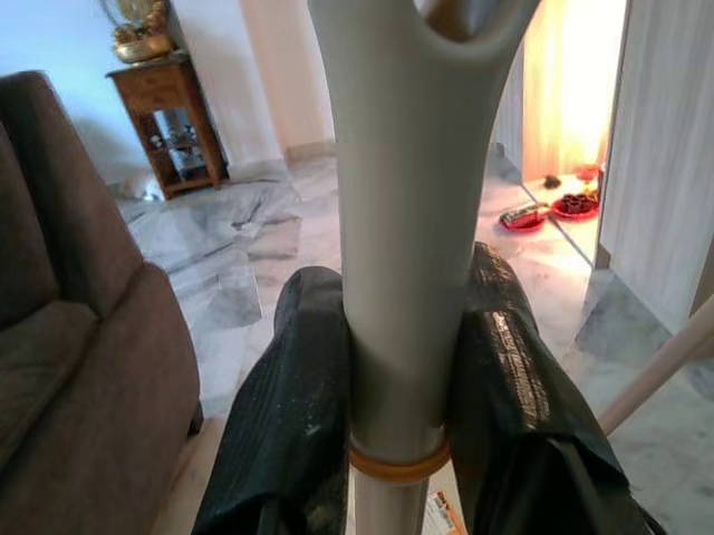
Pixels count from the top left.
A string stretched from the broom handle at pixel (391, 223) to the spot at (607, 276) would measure 143.7 cm.
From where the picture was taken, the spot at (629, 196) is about 111.5 cm away.
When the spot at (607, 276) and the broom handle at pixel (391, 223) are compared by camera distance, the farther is the spot at (607, 276).
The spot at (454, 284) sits 7.0 cm from the camera.
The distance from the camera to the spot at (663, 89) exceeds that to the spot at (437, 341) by 84.5 cm.
